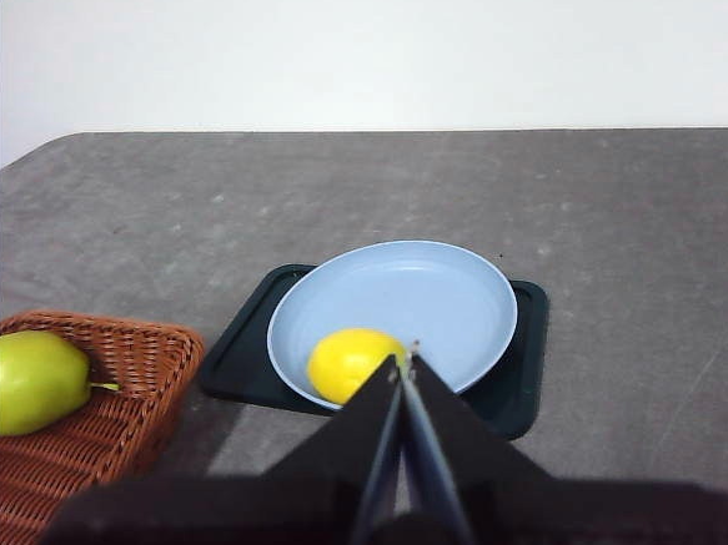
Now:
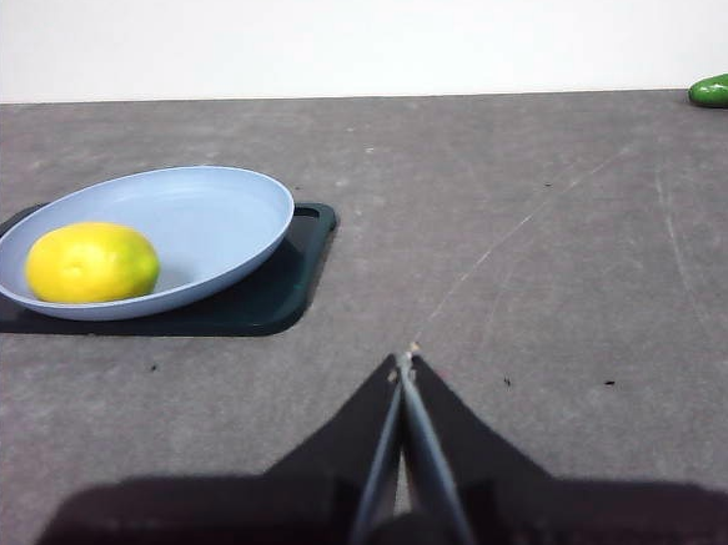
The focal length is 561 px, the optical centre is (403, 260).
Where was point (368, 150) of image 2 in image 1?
[564, 206]
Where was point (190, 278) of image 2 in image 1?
hidden
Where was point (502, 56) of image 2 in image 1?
[706, 90]
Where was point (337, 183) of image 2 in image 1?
[539, 251]
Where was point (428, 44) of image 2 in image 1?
[624, 78]
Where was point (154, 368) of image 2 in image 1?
hidden
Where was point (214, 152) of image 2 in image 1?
[415, 203]
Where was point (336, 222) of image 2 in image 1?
[547, 305]
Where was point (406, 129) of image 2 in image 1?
[600, 177]
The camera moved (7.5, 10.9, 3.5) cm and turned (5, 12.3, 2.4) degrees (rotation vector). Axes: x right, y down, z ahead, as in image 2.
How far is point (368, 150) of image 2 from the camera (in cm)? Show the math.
Same point in image 1: (564, 206)
Lens distortion: small
Corrected for the turn = (564, 206) rotated by (-5, -12.3, -2.4) degrees = (438, 252)
Parallax in y = 252 - 150 = 102 px
Pixels from centre = 252 - 260 = -8 px
Depth = (focal length * move down - pixels from centre * move ahead) / parallax = (561 * 10.9 - (-8) * 3.5) / 102 = (6114.9 - (-28)) / 102 = 6142.9 / 102 = 60.2 cm
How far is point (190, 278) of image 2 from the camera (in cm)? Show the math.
Same point in image 1: hidden, so can't triangulate
Depth by eye ≈ 38.3 cm
